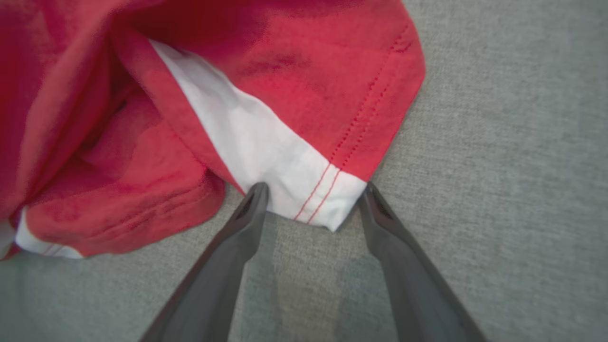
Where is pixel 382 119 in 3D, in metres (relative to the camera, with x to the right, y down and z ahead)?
(0.031, -0.020, 0.092)

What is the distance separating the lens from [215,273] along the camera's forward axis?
0.214 ft

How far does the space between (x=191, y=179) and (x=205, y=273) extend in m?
0.050

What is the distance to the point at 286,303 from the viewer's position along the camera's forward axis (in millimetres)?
91

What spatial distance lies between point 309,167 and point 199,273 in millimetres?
52

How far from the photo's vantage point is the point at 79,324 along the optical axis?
0.383 ft

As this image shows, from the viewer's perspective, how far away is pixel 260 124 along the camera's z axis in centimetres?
10.0

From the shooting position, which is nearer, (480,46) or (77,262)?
(480,46)

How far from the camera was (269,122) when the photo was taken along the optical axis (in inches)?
3.92

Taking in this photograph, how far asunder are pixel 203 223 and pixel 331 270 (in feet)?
0.198

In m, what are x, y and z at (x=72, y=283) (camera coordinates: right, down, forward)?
(-0.125, 0.061, 0.120)

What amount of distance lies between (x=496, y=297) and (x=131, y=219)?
14.7 centimetres

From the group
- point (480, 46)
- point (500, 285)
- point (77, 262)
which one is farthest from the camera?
point (77, 262)

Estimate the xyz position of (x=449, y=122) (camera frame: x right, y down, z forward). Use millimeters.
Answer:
(59, -19, 93)

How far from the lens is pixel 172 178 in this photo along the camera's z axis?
10.4 centimetres

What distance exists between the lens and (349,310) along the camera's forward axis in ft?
0.281

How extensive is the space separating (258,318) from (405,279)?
0.061 metres

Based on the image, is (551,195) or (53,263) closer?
(551,195)

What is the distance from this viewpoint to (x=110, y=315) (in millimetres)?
111

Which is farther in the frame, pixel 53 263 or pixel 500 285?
pixel 53 263

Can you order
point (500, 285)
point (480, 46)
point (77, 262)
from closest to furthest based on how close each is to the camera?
point (500, 285) < point (480, 46) < point (77, 262)

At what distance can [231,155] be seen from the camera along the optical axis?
0.328ft

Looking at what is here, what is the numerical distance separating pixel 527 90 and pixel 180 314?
0.142m
